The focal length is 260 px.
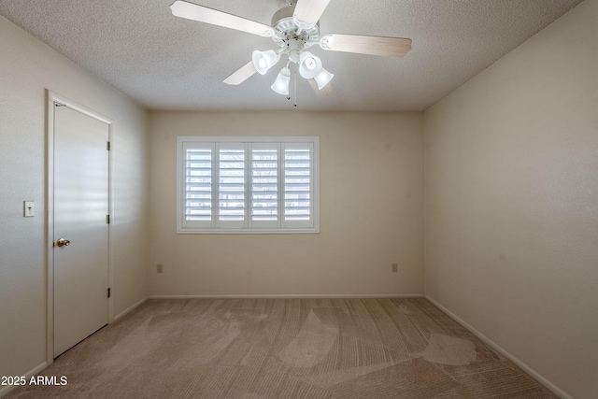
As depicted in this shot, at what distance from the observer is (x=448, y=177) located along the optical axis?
123 inches

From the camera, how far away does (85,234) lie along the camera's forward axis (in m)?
2.53

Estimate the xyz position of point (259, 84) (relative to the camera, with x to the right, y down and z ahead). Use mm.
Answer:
(-426, -1232, 2818)

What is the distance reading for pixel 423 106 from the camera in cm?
347

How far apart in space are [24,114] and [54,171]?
462mm

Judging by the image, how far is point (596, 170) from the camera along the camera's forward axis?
1619mm

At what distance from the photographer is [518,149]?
216cm

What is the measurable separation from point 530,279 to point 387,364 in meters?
1.31

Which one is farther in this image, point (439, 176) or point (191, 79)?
point (439, 176)

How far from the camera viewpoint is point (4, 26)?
181 cm

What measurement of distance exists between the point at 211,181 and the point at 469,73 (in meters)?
3.20

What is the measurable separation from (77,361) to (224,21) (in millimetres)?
2822

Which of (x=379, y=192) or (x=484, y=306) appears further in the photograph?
(x=379, y=192)

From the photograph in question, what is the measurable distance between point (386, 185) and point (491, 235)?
4.72ft

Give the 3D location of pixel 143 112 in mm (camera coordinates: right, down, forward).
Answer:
(-2072, -1157, 3500)

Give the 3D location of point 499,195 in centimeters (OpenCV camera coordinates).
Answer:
(180, -3, 236)

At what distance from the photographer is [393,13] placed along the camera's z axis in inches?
69.6

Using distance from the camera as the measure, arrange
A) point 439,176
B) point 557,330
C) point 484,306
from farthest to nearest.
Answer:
1. point 439,176
2. point 484,306
3. point 557,330

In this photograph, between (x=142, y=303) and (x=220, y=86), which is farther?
(x=142, y=303)

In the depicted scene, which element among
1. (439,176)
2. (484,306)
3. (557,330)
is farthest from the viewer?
(439,176)

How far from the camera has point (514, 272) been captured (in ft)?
7.20

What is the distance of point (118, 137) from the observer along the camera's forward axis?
118 inches

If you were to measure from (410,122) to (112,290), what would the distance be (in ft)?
13.9
